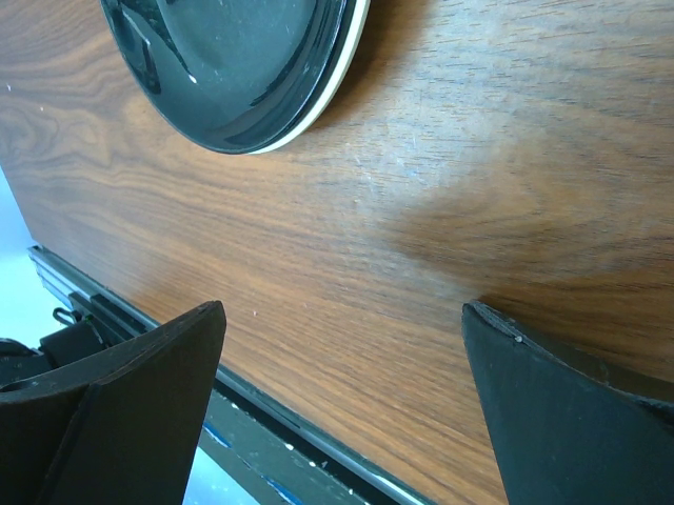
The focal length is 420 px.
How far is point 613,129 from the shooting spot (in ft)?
0.332

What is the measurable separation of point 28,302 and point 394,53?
2.667 ft

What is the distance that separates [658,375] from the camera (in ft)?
0.380

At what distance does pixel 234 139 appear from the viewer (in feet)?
0.531

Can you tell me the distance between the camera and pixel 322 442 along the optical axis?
272mm

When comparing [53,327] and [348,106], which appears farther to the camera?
[53,327]

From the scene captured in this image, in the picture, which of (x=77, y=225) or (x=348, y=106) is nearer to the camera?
(x=348, y=106)

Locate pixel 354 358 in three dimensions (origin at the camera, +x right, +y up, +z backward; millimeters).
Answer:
(4, -50, -208)

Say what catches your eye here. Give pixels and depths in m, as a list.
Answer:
- dark plate (232,63): 0.154 m

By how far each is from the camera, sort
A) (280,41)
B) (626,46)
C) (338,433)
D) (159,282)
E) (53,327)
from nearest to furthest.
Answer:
(626,46), (280,41), (338,433), (159,282), (53,327)

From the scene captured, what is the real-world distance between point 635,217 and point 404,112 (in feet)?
0.243

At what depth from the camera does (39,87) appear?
366 millimetres

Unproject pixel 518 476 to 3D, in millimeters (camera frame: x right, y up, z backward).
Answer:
(43, -54, -102)

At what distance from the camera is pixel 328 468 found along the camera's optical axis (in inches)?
10.87

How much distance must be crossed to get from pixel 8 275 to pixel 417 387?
2.497 ft

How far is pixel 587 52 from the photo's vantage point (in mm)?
99

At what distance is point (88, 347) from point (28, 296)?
0.322m

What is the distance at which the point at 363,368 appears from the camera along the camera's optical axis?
0.206 m
